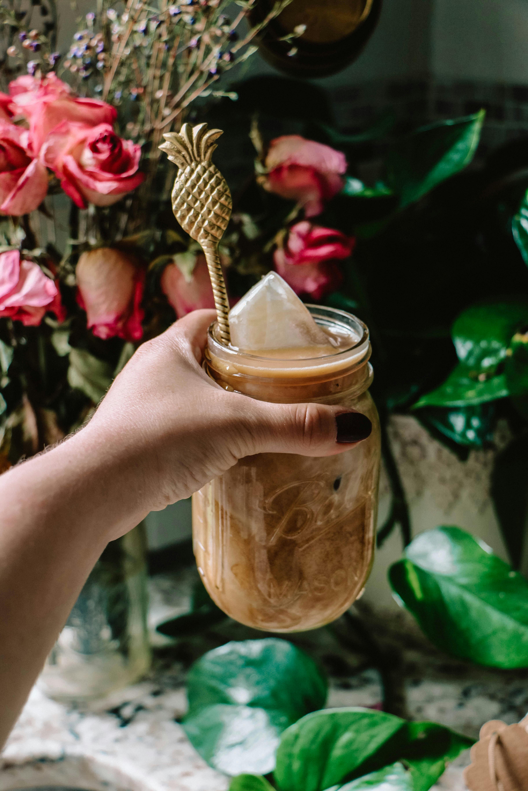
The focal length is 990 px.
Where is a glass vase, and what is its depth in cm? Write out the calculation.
Pixel: (104, 628)
Opposite edges: (74, 699), (144, 527)
Size in pixels = √((144 - 74)² + (699 - 527)²) = 186 px
True size ≈ 11.3 cm
Distance from the camera = focal length × true size / size in pixels = 990 × 11.3 / 186 = 60.1 cm
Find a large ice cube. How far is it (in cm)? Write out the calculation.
Pixel: (273, 319)
Opposite edges: (232, 309), (328, 336)
Size in pixels = √((328 - 232)² + (336 - 309)²) = 100 px
True size ≈ 4.4 cm
Distance from the camera = focal length × true size / size in pixels = 990 × 4.4 / 100 = 43.6 cm
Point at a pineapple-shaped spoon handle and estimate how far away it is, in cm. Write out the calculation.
Pixel: (201, 202)
Opposite edges: (187, 123), (228, 342)
Size in pixels = √((228 - 187)² + (342 - 123)²) = 223 px
True size ≈ 9.3 cm
Distance from the camera = focal length × true size / size in pixels = 990 × 9.3 / 223 = 41.3 cm
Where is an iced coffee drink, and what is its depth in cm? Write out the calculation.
Pixel: (284, 497)
Opposite edges: (284, 282), (284, 630)
Size in pixels = 630 - 282 = 348 px
True size ≈ 15.4 cm
Distance from the camera = focal length × true size / size in pixels = 990 × 15.4 / 348 = 43.8 cm
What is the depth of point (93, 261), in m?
0.48
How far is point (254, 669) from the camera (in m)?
0.58
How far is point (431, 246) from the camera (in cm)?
62.5
